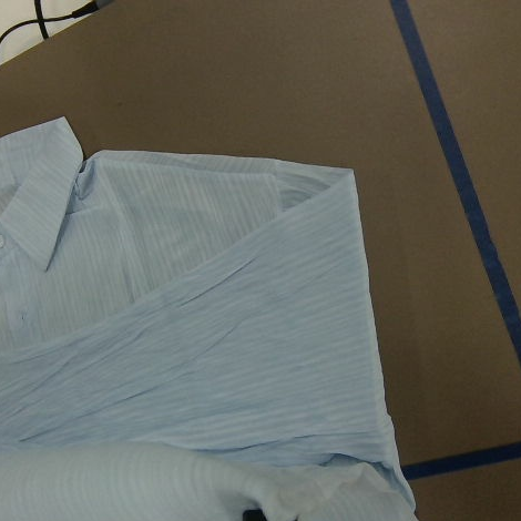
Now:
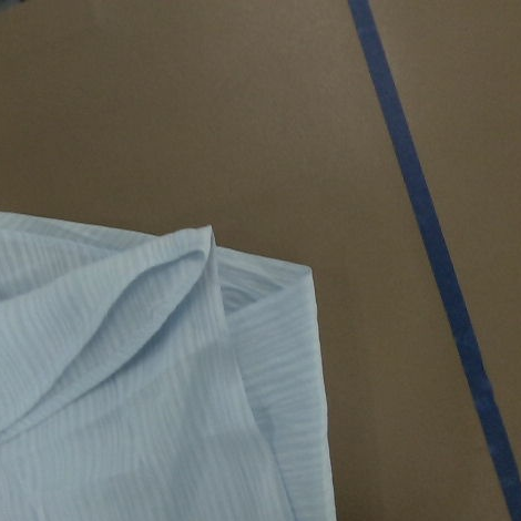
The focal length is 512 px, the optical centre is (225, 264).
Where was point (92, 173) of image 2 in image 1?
[189, 115]
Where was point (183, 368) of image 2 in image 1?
[262, 251]
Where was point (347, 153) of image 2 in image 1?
[379, 80]
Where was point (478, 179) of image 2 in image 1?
[484, 89]
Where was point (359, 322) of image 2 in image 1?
[392, 208]
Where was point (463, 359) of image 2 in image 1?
[474, 230]
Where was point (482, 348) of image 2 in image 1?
[489, 220]
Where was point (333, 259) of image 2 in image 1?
[370, 163]
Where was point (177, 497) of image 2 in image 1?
[262, 341]
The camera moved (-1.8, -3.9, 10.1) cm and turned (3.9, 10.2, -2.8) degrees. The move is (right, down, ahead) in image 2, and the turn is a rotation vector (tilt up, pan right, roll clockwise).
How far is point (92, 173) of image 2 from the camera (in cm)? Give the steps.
Same point in image 1: (189, 115)
Lens distortion: small
With the camera's turn undone = (189, 115) rotated by (-3.9, -10.2, 2.8) degrees = (103, 145)
Disparity in y = 145 - 173 = -28 px
Pixels from centre = 145 - 264 = -119 px
Depth = (focal length * move down - pixels from centre * move ahead) / disparity = (512 * (-3.9) - (-119) * 10.1) / (-28) = (-1996.8 - (-1201.9)) / (-28) = -794.9 / (-28) = 28.4 cm
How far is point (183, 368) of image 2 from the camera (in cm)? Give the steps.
Same point in image 1: (262, 251)
Lens distortion: small
With the camera's turn undone = (262, 251) rotated by (-3.9, -10.2, 2.8) degrees = (170, 286)
Disparity in y = 286 - 368 = -82 px
Pixels from centre = 286 - 264 = 22 px
Depth = (focal length * move down - pixels from centre * move ahead) / disparity = (512 * (-3.9) - 22 * 10.1) / (-82) = (-1996.8 - 222.2) / (-82) = -2219 / (-82) = 27.1 cm
